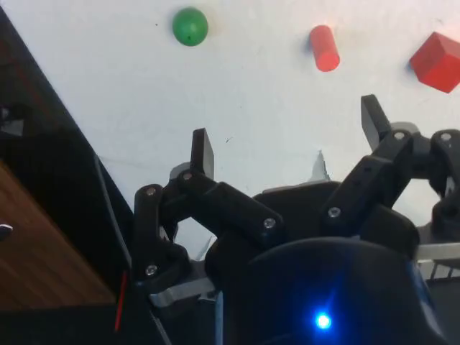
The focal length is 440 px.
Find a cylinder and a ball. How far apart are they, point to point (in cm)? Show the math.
Cylinder: pixel (324, 48), depth ≈ 52.5 cm
Ball: pixel (189, 26), depth ≈ 52.0 cm
Difference across the image ≈ 16.3 cm
Depth difference = 52.5 - 52.0 = 0.5 cm
Distance = √(difference across the image² + depth difference²) = √(16.3² + 0.5²) = 16.3 cm
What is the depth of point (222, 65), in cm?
60.6
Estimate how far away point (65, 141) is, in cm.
165.5
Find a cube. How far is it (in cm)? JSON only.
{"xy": [436, 60], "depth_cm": 54.6}
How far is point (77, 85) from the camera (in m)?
0.634
